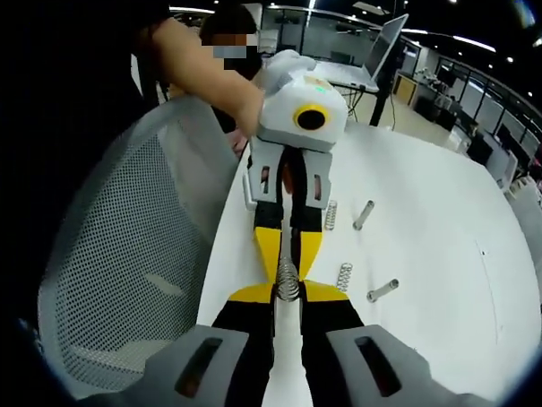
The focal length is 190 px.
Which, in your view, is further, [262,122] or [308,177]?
[308,177]

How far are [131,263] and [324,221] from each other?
10.85 inches

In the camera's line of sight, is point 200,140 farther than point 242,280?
Yes

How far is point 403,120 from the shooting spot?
2697 millimetres

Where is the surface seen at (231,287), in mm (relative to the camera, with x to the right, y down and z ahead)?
(-50, 104, 218)

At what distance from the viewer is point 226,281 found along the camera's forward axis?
0.223 metres

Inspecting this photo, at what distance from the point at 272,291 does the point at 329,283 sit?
15.2 cm

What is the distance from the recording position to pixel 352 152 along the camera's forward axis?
42.5 cm

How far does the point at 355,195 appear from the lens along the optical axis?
327mm

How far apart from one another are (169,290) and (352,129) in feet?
1.950

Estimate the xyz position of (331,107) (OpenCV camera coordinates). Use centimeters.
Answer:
(4.4, -7.1, 12.3)

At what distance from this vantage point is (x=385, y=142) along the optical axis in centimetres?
48.0

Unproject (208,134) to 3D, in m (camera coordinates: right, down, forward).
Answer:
(-0.110, -0.119, 0.305)

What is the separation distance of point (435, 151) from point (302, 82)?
71.8 centimetres

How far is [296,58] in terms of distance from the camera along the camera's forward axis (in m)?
0.125

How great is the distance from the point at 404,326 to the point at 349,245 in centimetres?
15.4

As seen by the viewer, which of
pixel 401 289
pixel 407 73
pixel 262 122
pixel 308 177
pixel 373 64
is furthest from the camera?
pixel 407 73

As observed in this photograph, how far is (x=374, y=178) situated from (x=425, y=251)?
0.189m

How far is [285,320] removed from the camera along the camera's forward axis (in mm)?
192

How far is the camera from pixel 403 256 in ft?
0.798

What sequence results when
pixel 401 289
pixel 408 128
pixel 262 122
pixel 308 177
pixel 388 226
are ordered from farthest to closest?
pixel 408 128 > pixel 388 226 > pixel 401 289 > pixel 308 177 > pixel 262 122

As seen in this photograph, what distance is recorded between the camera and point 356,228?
27.7cm

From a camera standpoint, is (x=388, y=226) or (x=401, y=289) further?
(x=388, y=226)
